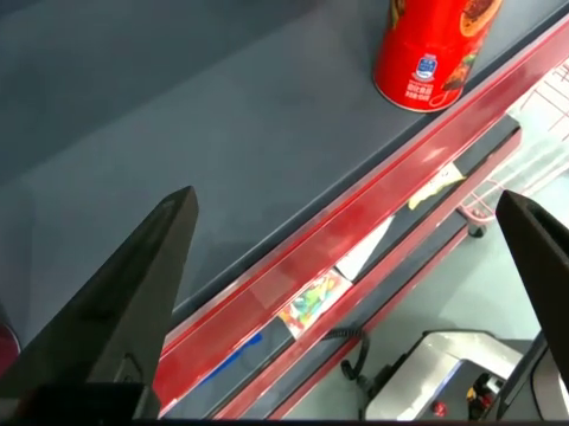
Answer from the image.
* **the spot at (10, 165) observed depth (cm):** 26.5
* **direct distance the spot at (58, 264)–the spot at (505, 52) (cm):** 34.7
* **viewer distance to the spot at (245, 330) (cm):** 23.4
